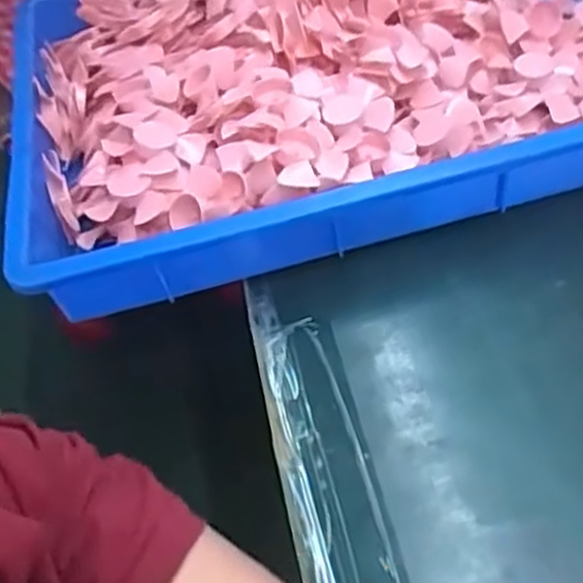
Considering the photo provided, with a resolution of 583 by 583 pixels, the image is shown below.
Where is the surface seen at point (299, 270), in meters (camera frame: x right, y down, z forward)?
(0.006, -0.016, 0.556)

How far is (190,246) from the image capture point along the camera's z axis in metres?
0.50

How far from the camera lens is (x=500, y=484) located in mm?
442

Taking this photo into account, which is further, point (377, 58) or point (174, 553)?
point (377, 58)

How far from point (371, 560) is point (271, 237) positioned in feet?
0.69

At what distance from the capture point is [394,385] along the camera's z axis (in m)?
0.50

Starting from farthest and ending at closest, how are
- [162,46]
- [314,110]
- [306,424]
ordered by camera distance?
[162,46]
[314,110]
[306,424]

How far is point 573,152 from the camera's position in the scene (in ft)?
1.69

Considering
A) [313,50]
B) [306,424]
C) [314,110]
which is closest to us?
[306,424]

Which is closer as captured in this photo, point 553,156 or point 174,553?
point 174,553

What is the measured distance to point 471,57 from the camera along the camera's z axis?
60.4cm

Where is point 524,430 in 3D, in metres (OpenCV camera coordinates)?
(0.141, 0.084, 0.459)

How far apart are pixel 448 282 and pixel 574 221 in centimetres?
11.0

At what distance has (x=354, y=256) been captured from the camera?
0.56m

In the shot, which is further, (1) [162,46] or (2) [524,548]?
(1) [162,46]

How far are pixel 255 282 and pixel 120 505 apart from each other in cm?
21.3

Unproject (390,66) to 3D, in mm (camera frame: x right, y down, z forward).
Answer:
(76, -174, 573)

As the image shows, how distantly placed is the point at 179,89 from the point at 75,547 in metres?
0.39

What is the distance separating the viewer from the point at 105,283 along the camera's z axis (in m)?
0.52

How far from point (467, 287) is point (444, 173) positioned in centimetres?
8.2

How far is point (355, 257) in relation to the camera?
556mm

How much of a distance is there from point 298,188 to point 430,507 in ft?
0.72

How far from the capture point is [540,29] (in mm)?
615
